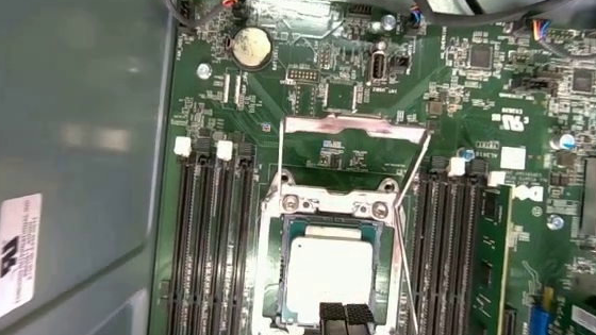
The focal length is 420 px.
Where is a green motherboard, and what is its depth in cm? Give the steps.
Pixel: (299, 95)
Opposite edges: (162, 193), (584, 193)
Apparent size = 584 - 162 = 422 px
Actual size ≈ 22.7 cm
Depth = focal length · actual size / apparent size = 420 · 22.7 / 422 = 22.6 cm
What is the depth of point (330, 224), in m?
0.217
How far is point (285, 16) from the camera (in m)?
0.223
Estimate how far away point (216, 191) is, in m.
0.216
